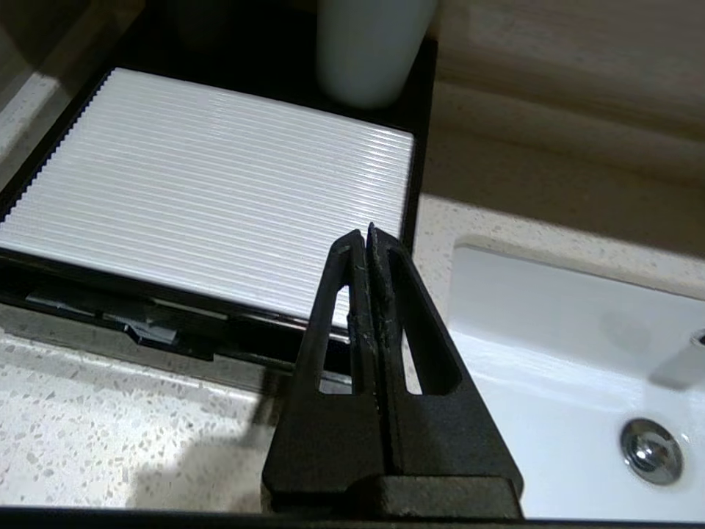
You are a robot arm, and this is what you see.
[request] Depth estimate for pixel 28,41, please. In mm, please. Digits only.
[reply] 305
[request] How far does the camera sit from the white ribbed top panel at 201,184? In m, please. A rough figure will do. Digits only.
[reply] 0.26
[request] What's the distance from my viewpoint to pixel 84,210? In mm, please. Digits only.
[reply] 233
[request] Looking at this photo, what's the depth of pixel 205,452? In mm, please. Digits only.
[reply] 249
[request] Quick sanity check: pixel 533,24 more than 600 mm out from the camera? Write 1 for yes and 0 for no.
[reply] 0
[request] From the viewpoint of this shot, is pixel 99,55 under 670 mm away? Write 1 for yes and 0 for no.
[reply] 1
